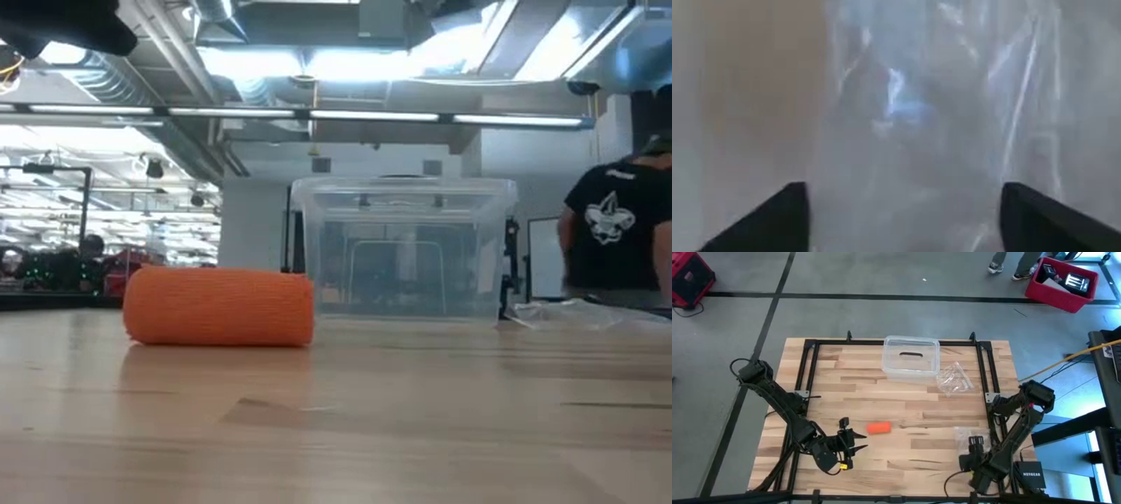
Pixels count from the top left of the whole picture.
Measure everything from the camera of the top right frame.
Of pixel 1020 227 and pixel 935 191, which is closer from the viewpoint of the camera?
pixel 1020 227

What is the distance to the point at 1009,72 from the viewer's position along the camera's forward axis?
0.124m

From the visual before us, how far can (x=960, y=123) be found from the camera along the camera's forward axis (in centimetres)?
12.1

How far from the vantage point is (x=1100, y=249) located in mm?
73

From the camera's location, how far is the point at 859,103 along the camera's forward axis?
0.117 m

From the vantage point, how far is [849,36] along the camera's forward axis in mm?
113

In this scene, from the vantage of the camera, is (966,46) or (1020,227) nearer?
(1020,227)

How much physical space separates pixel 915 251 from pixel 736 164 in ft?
0.171

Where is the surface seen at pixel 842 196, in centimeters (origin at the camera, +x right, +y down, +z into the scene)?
(-1.4, 1.8, 12.2)

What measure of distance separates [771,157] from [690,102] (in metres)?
0.023

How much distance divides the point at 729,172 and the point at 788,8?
1.69 inches

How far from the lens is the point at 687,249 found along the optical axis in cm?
12.3

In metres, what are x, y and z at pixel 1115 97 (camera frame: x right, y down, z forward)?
(0.059, -0.008, 0.134)

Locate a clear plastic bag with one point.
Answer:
(1065, 137)

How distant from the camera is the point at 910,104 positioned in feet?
0.383

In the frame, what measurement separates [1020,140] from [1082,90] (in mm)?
21

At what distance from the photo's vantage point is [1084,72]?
0.423 ft
